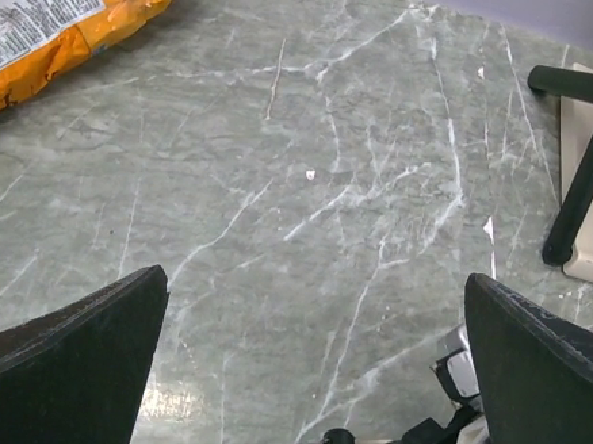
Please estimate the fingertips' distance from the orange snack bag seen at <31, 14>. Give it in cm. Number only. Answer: 38
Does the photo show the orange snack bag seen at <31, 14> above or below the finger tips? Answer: above
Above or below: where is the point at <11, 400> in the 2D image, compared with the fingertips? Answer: below
